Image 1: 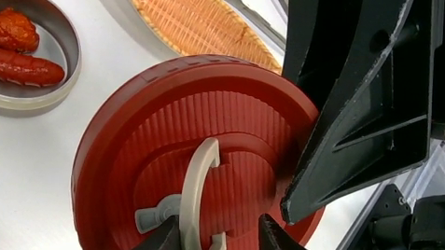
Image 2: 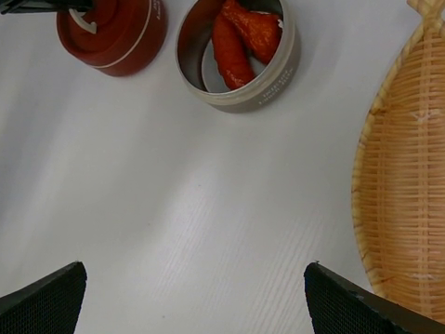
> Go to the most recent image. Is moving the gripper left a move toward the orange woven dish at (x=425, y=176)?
no
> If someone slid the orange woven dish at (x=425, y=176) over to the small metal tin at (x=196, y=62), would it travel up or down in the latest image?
up
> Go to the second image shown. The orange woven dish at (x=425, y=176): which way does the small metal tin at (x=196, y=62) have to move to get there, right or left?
right
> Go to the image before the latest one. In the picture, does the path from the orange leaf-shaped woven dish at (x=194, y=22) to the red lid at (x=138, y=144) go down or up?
down
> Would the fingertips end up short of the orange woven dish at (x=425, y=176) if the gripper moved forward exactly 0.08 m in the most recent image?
yes
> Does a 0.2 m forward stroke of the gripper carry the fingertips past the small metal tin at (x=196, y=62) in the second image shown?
no
